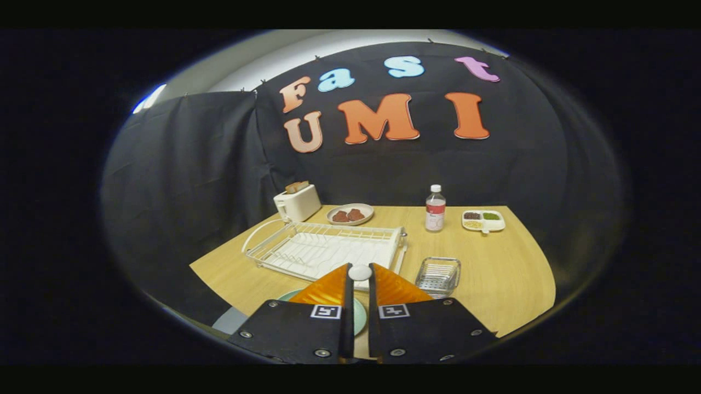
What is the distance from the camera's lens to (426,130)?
67.3 centimetres

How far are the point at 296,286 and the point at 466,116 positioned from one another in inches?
36.28

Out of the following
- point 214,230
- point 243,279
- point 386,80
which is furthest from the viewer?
point 214,230

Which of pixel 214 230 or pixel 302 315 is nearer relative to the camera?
pixel 302 315

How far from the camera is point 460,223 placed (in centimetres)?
55.0

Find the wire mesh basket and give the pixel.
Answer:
[437, 274]

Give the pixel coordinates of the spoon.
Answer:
(359,272)

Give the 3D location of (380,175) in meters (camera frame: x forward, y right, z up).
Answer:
(0.849, 0.120, 0.156)

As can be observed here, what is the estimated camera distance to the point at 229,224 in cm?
96.1

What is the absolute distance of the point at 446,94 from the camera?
21.75 inches

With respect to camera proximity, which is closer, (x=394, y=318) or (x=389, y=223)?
(x=394, y=318)

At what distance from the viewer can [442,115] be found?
0.610 m

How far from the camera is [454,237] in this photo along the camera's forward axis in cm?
49.4

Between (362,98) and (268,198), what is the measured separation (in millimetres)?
897

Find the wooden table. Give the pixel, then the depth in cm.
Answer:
(493, 263), 34.0 cm

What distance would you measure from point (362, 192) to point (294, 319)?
87.8 cm

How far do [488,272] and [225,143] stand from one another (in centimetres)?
145.7

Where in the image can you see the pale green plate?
(359, 317)

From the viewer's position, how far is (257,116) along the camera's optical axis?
100.4cm

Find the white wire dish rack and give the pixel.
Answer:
(323,249)

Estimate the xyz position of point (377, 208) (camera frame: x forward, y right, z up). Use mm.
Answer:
(782, 93, -23)

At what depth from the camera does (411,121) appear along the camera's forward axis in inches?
26.86
